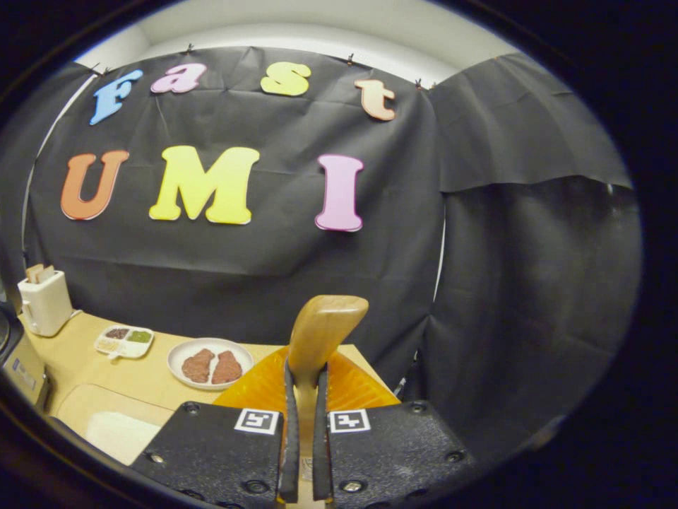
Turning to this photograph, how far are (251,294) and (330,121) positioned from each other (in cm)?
78.4

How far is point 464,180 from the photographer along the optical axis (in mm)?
744

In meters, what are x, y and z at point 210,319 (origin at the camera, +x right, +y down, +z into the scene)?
(-0.428, 0.254, 0.644)

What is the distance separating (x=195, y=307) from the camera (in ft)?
2.042

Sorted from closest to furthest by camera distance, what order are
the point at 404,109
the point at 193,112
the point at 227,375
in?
1. the point at 227,375
2. the point at 193,112
3. the point at 404,109

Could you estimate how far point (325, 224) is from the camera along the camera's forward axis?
744 millimetres

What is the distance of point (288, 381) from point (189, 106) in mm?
992

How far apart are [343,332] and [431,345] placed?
93.6 centimetres

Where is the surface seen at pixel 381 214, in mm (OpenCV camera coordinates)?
(159, -166, 815)

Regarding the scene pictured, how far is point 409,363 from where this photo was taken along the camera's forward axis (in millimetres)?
920

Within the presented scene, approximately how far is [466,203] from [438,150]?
31.8 cm

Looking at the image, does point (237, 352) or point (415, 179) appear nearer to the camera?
point (237, 352)

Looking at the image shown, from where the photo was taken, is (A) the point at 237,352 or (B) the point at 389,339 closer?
(A) the point at 237,352

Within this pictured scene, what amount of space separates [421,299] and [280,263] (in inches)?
23.11

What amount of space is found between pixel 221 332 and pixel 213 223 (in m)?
0.430

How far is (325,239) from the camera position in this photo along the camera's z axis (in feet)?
2.462

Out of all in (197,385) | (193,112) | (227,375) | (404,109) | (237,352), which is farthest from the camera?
(404,109)

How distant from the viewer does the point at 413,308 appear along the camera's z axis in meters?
0.866

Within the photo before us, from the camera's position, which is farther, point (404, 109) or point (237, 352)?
point (404, 109)

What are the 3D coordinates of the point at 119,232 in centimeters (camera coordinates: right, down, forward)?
(-72.7, -9.6, 48.3)

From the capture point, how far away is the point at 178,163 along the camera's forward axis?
563mm

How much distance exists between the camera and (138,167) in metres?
0.492

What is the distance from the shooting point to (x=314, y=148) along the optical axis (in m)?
0.735
